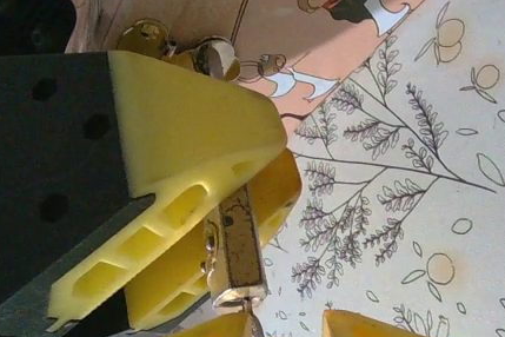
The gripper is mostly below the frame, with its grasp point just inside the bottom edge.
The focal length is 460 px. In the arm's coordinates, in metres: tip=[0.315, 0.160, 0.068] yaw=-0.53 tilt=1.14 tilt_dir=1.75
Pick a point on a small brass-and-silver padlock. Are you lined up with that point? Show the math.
Small brass-and-silver padlock: at (237, 248)
Going straight down, the gripper lands at: (454, 326)
Error right in the picture ≈ -0.008 m
Error up in the picture ≈ 0.018 m
Picture right, in the arm's axes = (cos(yaw), sin(yaw)) = (cos(-0.53), sin(-0.53)) = (0.863, -0.506)
Picture up, in the arm's axes = (-sin(yaw), cos(yaw)) = (0.506, 0.863)
Move = error right × picture right + error up × picture up = -0.008 × (0.863, -0.506) + 0.018 × (0.506, 0.863) = (0.002, 0.020) m
Goal = tip + move = (0.315, 0.160) + (0.002, 0.020) = (0.317, 0.180) m
Length of the move = √(0.002² + 0.020²) = 0.02010 m
Lined up (within 0.02 m)? 0.02010 ≥ 0.02, so no
